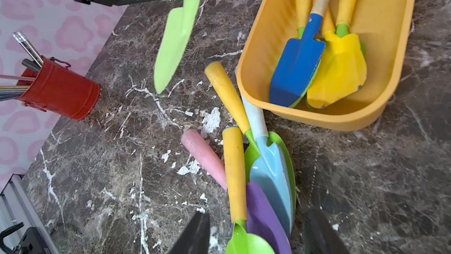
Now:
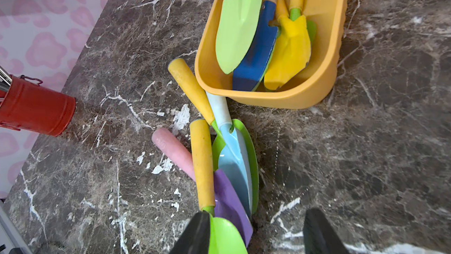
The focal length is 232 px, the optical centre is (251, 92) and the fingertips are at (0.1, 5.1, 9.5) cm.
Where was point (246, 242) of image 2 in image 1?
out of view
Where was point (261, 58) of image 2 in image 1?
[304, 72]
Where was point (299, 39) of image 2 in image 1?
[346, 57]
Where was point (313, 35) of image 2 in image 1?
[365, 57]
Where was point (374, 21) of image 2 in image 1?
[430, 48]
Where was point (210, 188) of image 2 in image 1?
[243, 200]
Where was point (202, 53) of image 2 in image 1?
[245, 59]
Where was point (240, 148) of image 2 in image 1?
[279, 164]
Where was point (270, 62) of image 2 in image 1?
[314, 77]
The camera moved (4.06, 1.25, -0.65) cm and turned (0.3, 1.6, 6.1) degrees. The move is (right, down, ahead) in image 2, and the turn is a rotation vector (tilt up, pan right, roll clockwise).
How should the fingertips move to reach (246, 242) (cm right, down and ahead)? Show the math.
Same point in image 1: out of view, so can't triangulate
Estimated depth ≈ 20.7 cm
Right of the camera ≈ -0.4 cm
Down from the camera ≈ 12.4 cm
From the fingertips = (right, down, depth) − fingertips = (-0.4, 12.4, 20.7) − (0.1, 5.1, 9.5) = (-0.5, 7.3, 11.2) cm
Between the fingers? no
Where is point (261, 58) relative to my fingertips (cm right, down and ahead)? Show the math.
Same point in image 1: (304, 72)
Lens distortion: small
Without the rotation = (304, 72) rotated by (-0.3, -1.6, -6.1) degrees = (295, 68)
Shift in x = 295 − 261 = 34 px
Pixels from centre = 295 − 251 = 44 px
Depth = (focal length × move right − pixels from centre × move ahead) ÷ shift = (232 × 4.06 − 44 × (-0.65)) ÷ 34 = (941.92 − (-28.6)) ÷ 34 = 970.52 ÷ 34 = 28.5 cm
Right of the camera ≈ 1.2 cm
Down from the camera ≈ -4.0 cm
From the fingertips = (right, down, depth) − fingertips = (1.2, -4.0, 28.5) − (0.1, 5.1, 9.5) = (1.1, -9.1, 19.0) cm
Between the fingers? no
